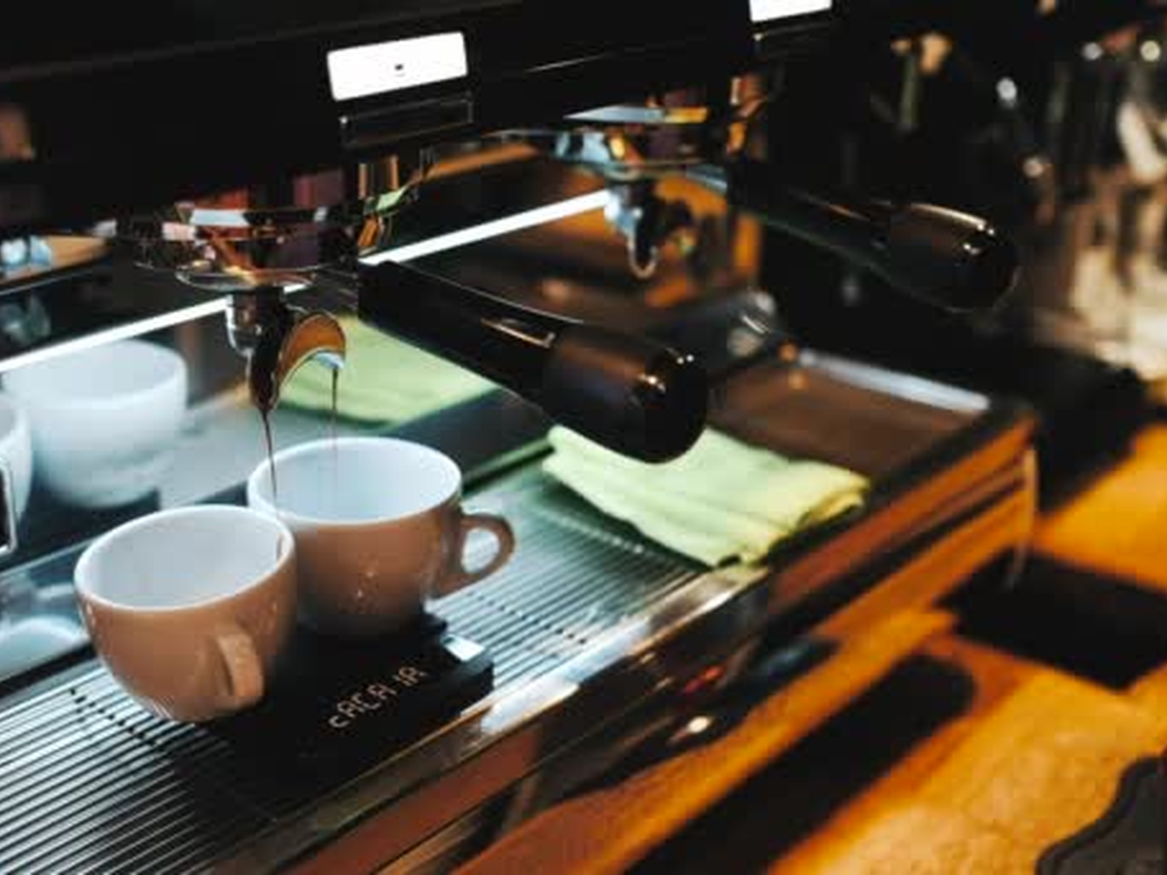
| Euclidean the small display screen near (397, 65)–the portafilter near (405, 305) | 98 mm |
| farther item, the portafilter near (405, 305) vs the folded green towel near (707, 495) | the folded green towel |
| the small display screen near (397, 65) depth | 757 mm |
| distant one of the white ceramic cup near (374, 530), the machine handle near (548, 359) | the white ceramic cup |
